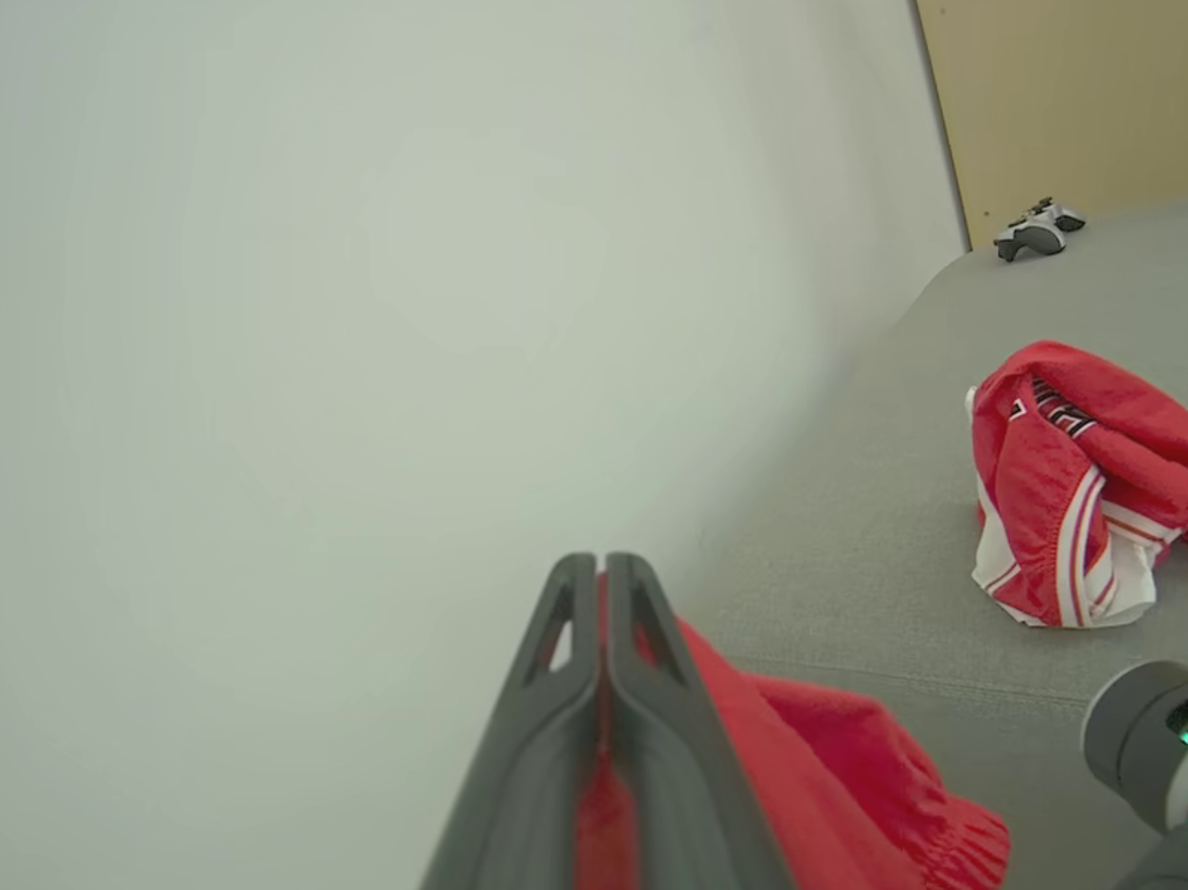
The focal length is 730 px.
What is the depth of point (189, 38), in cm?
63.6
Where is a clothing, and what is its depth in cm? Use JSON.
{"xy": [1103, 466], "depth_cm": 51.4}
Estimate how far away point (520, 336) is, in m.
0.922
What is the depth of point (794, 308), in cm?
136.0
